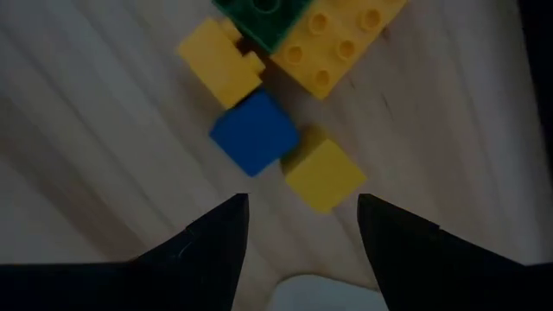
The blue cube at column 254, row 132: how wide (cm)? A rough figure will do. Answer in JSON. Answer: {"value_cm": 3}
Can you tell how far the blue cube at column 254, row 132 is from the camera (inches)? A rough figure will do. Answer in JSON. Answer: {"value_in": 5}
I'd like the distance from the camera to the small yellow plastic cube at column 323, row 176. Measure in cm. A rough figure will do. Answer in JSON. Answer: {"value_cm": 13}
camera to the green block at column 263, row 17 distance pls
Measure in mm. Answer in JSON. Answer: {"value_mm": 115}
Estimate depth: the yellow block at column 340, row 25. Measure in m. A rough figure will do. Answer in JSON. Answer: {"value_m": 0.12}
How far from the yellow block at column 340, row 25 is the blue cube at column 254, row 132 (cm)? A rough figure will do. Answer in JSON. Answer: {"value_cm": 6}
